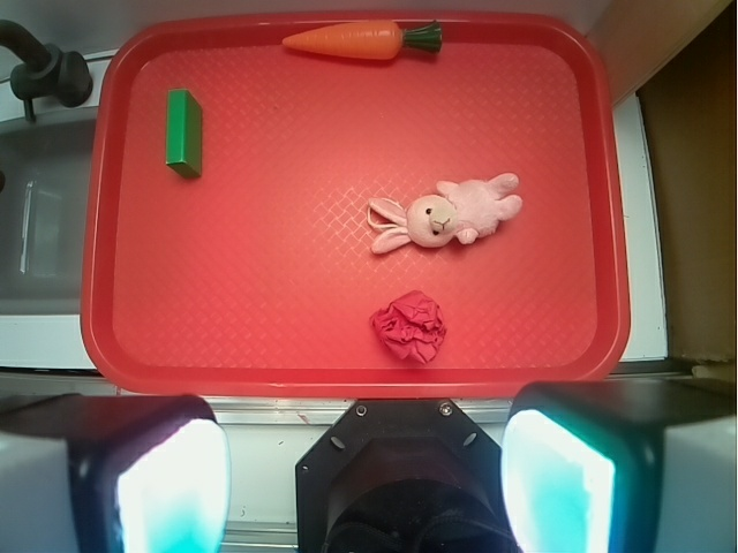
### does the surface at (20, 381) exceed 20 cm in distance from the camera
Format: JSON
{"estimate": true}

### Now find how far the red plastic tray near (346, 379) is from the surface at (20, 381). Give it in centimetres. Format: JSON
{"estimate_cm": 27.8}

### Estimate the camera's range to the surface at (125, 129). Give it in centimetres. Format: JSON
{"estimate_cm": 31.0}

